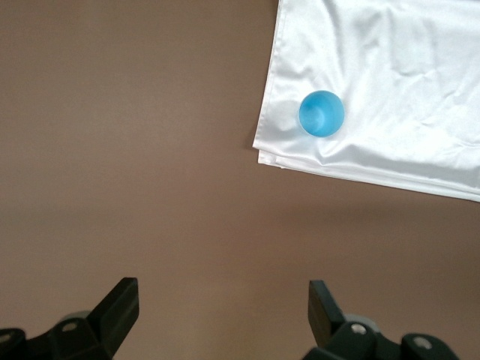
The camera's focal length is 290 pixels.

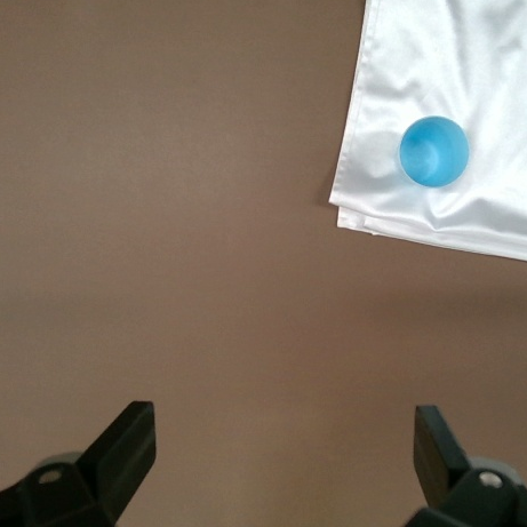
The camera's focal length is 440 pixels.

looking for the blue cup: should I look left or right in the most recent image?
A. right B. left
A. right
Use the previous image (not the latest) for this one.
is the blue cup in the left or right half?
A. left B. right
B. right
